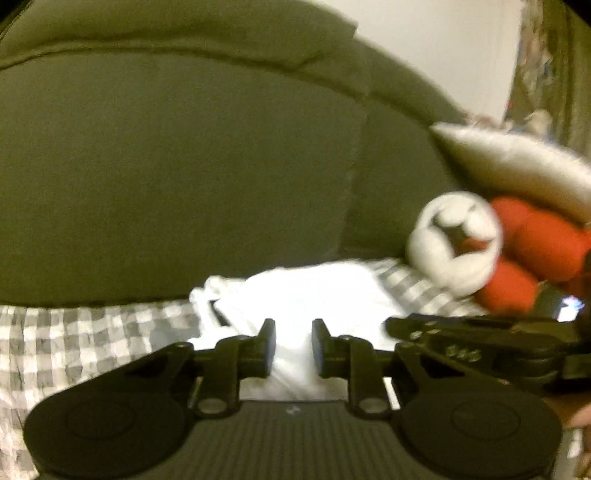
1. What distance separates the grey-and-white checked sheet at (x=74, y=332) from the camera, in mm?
186
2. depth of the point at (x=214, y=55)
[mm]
234
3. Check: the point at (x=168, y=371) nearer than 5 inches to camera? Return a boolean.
true
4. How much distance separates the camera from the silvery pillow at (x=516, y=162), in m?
0.328
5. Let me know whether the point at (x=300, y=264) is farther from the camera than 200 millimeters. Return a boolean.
true
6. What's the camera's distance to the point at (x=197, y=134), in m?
0.223
